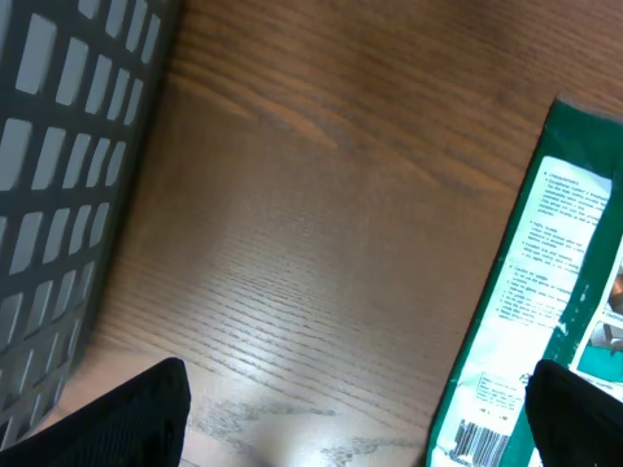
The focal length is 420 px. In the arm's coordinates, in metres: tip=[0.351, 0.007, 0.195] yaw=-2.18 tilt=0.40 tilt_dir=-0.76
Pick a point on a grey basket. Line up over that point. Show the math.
Grey basket: at (49, 62)
Spot straight below the gripper: (335, 262)
Gap right in the image ≈ -0.106 m
Gap up in the image ≈ 0.091 m
Image right, in the arm's axes = (cos(yaw), sin(yaw)) = (cos(-2.18), sin(-2.18)) = (-0.572, -0.820)
Image up, in the arm's axes = (-sin(yaw), cos(yaw)) = (0.820, -0.572)
Move = gap right * image right + gap up * image up = -0.106 * (-0.572, -0.820) + 0.091 * (0.820, -0.572) = (0.135, 0.035) m
New position = tip + move = (0.351, 0.007) + (0.135, 0.035) = (0.486, 0.042) m
Distance to move = sqrt(0.135^2 + 0.035^2) = 0.139 m
Lined up to begin with (within 0.02 m)? 0.139 >= 0.02, so no
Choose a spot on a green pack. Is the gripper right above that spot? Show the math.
Green pack: at (613, 208)
Spot straight below the gripper: (335, 262)
Gap right in the image ≈ 0.192 m
Gap up in the image ≈ 0.040 m
Image right, in the arm's axes = (cos(yaw), sin(yaw)) = (cos(-2.18), sin(-2.18)) = (-0.572, -0.820)
Image up, in the arm's axes = (-sin(yaw), cos(yaw)) = (0.820, -0.572)
Move = gap right * image right + gap up * image up = 0.192 * (-0.572, -0.820) + 0.040 * (0.820, -0.572) = (-0.077, -0.180) m
New position = tip + move = (0.351, 0.007) + (-0.077, -0.180) = (0.274, -0.173) m
Distance to move = sqrt((-0.077)^2 + (-0.180)^2) = 0.196 m
Lined up (within 0.02 m)? 0.196 >= 0.02, so no
